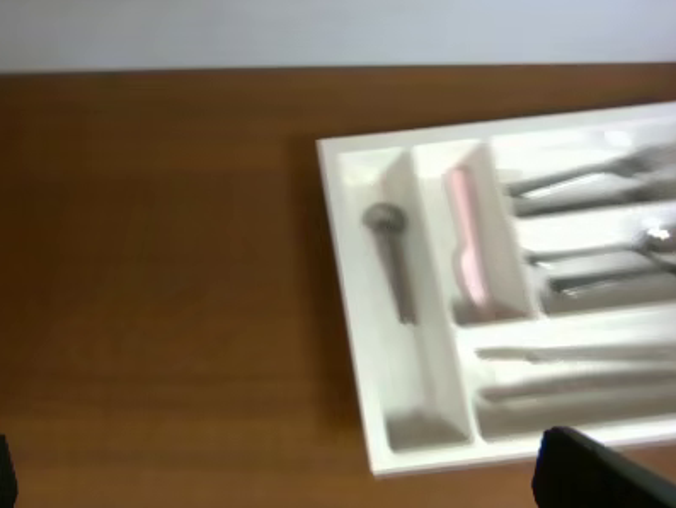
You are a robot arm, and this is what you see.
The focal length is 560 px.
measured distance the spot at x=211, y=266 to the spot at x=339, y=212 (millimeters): 148
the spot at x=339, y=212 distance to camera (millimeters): 573
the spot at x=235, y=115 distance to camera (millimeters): 671
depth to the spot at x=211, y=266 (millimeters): 585
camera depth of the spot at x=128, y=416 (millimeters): 514
